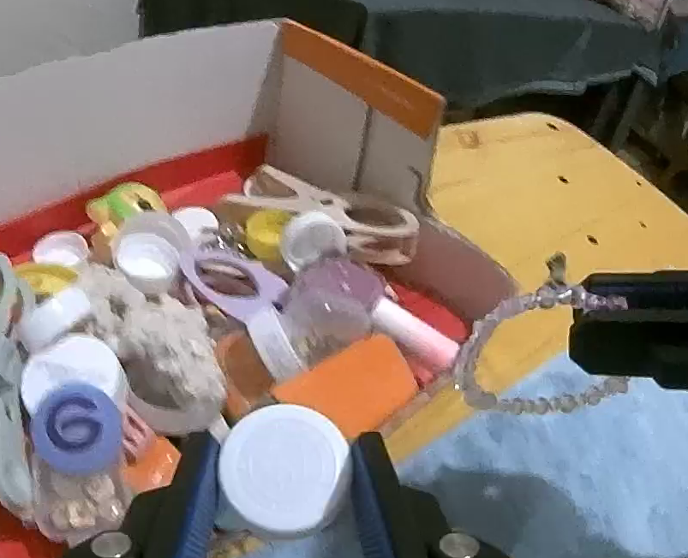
* **the point at x=518, y=11 depth estimate:** 76.3 cm
* **closer to camera (the point at x=511, y=522 vs the point at x=184, y=78):** the point at x=511, y=522
* **the point at x=246, y=44 range from camera:** 29.1 cm
* **camera range to the point at x=252, y=30:** 28.7 cm
* **Euclidean the point at x=278, y=328–the point at x=184, y=78:** 17.2 cm
* **Euclidean distance the point at x=246, y=44 to the point at x=252, y=30:** 0.9 cm
* **camera-to-point at x=278, y=328 distance:** 19.4 cm
